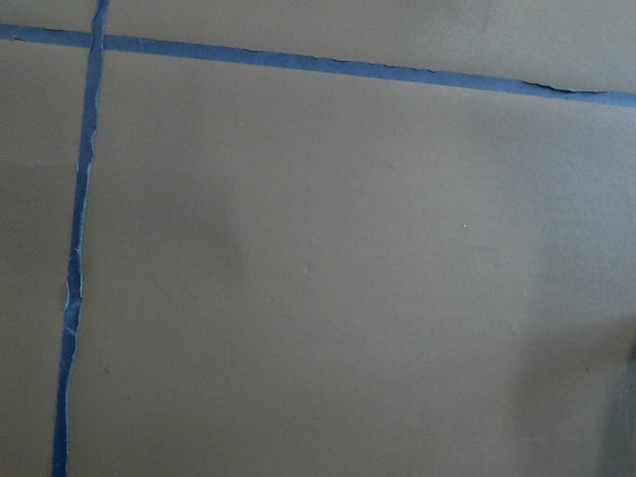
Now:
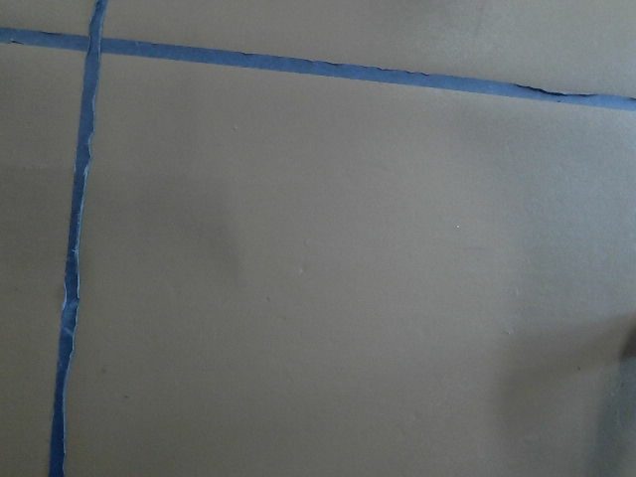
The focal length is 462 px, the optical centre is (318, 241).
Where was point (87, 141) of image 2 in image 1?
[90, 139]
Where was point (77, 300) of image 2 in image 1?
[80, 300]
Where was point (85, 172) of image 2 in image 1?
[88, 170]
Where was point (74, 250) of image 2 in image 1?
[76, 250]
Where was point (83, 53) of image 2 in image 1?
[86, 50]
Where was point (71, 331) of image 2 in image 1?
[73, 331]
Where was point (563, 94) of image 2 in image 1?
[572, 92]
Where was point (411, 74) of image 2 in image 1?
[418, 70]
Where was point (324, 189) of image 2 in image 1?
[329, 187]
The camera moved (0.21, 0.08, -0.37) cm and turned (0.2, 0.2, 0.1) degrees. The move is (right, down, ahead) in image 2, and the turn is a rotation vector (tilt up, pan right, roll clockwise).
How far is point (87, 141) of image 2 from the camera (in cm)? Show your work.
Same point in image 1: (90, 139)
Lens distortion: small
Without the rotation = (90, 139) rotated by (-0.2, -0.2, -0.1) degrees = (88, 141)
Disparity in x = 88 - 87 = 1 px, too small to triangulate
Estimated depth ~ 29.1 cm
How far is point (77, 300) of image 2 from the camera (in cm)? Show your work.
Same point in image 1: (80, 300)
Lens distortion: small
Without the rotation = (80, 300) rotated by (-0.2, -0.2, -0.1) degrees = (78, 302)
Disparity in y = 302 - 300 = 2 px, too small to triangulate
Estimated depth ~ 28.5 cm
